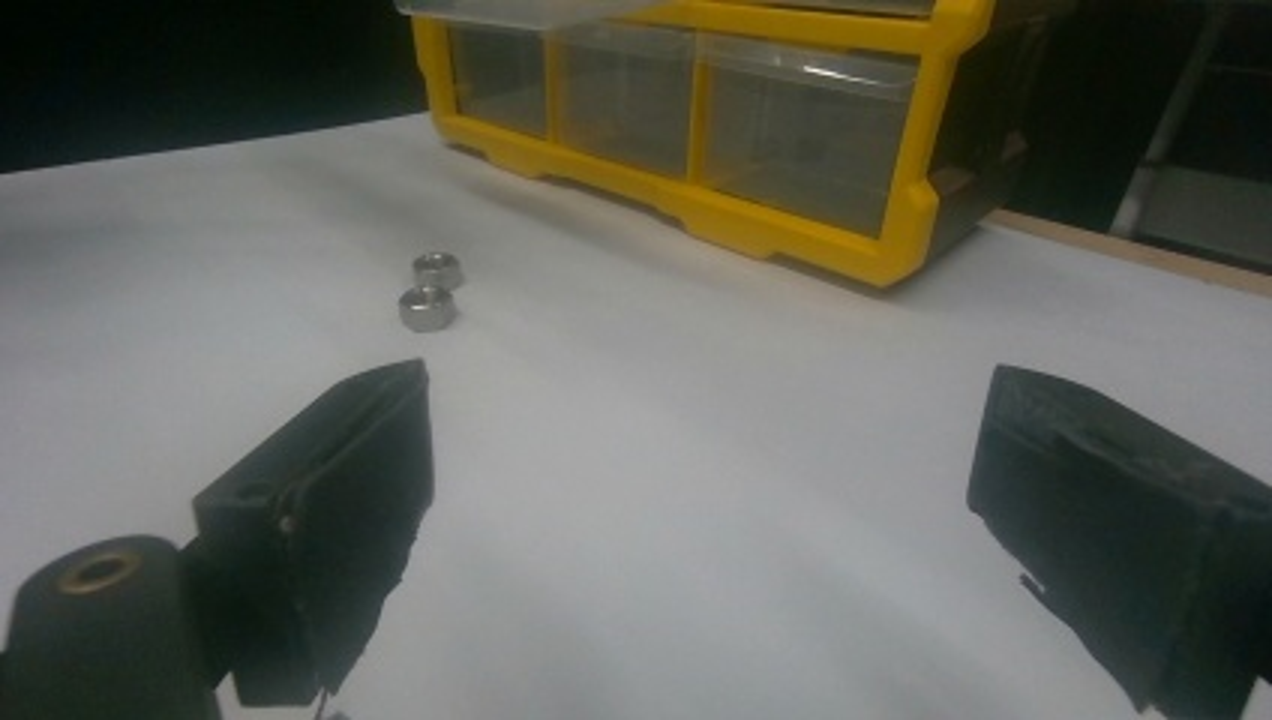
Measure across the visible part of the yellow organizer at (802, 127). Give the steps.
Real span ≈ 37.0 cm
Opposite edges: (460, 144), (1021, 144)
Span in the image = 1021 - 460 = 561 px
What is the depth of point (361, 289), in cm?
31.5
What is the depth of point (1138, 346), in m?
0.276
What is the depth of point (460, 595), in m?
0.172
